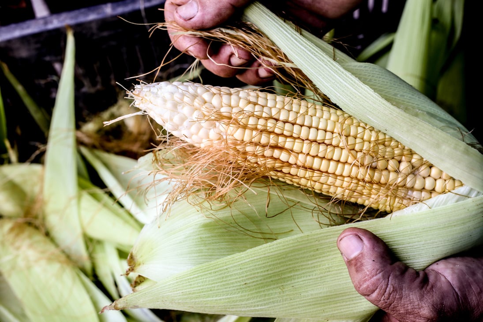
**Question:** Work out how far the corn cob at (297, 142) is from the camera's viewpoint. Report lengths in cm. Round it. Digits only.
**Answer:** 26

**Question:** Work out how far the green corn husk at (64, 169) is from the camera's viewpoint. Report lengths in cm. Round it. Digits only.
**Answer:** 37

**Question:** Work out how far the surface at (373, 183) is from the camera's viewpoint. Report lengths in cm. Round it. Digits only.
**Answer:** 26

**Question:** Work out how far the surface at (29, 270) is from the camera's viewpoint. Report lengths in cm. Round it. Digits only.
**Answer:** 36

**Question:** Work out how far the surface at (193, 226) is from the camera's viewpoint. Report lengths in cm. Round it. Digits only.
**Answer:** 26

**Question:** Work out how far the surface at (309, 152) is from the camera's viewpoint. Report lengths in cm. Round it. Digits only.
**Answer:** 26

